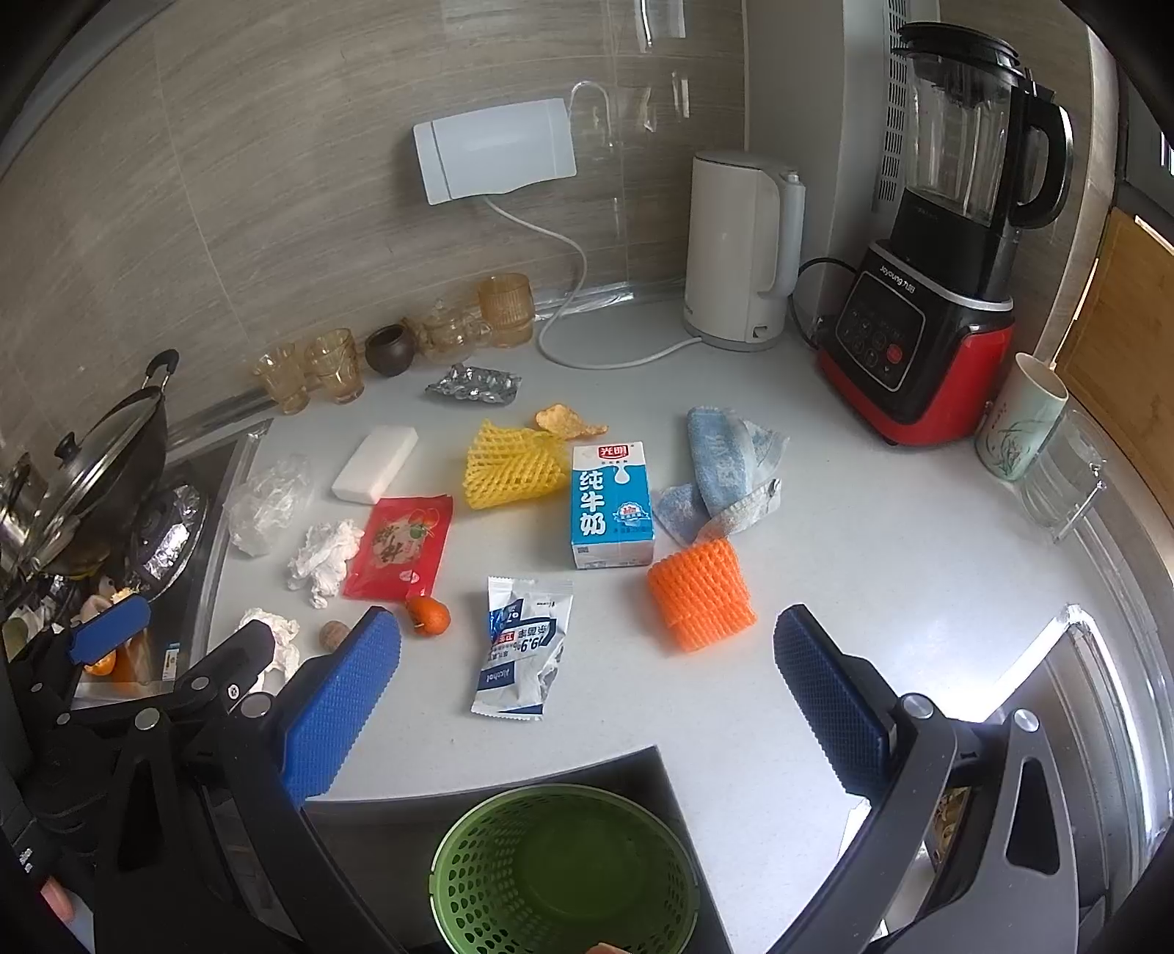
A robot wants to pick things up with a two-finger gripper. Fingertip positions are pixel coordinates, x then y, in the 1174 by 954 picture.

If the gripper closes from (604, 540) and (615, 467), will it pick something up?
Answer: No

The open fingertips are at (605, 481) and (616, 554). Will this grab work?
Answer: No

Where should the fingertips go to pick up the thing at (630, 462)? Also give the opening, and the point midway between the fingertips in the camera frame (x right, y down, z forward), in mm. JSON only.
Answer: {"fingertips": [[562, 514], [658, 509]], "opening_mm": 84, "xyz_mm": [22, 25, 393]}

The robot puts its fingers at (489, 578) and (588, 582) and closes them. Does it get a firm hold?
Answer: No

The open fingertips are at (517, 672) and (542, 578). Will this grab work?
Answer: No

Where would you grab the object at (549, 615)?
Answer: [[477, 644], [577, 653]]

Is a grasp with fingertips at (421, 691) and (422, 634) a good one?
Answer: No

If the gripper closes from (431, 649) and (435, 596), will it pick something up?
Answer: Yes

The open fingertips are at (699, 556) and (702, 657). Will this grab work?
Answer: No

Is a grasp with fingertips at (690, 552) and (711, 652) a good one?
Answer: No

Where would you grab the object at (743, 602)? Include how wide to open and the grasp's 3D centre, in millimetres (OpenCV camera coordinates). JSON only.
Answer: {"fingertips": [[648, 618], [750, 581]], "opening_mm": 87, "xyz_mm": [88, 88, 328]}

